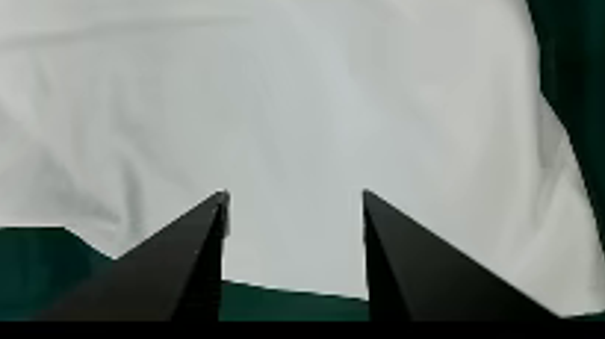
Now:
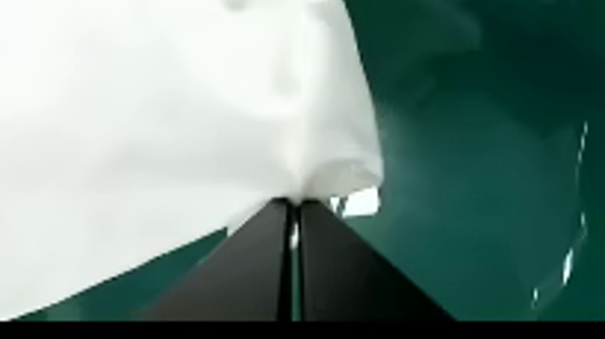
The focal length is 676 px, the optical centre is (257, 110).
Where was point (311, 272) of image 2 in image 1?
on the gripper
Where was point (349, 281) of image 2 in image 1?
on the gripper
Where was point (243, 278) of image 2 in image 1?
on the gripper
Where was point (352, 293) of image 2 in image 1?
on the gripper
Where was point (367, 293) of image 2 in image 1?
on the gripper
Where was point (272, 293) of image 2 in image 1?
on the gripper
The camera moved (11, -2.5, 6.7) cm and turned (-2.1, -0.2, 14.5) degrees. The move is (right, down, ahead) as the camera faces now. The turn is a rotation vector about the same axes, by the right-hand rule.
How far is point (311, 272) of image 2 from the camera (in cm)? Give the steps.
In image 1: it moves with the camera, so can't triangulate
Estimated depth ≈ 12.8 cm
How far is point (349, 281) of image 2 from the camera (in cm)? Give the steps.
In image 1: it moves with the camera, so can't triangulate
Estimated depth ≈ 11.5 cm
